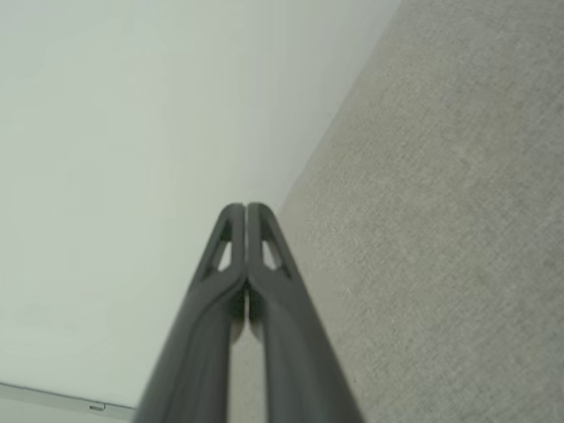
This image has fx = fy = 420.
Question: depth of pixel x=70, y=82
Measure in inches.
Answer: Roughly 23 in.

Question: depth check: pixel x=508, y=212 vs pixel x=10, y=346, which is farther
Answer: Pixel x=10, y=346 is deeper.

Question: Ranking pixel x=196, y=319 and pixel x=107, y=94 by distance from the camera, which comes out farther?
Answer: I think pixel x=107, y=94.

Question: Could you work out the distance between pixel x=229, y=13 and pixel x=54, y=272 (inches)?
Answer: The distance is about 22 in.

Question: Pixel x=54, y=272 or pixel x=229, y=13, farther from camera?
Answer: That's pixel x=54, y=272.

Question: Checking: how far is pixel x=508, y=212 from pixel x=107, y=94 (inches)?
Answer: My estimate is 22 in.

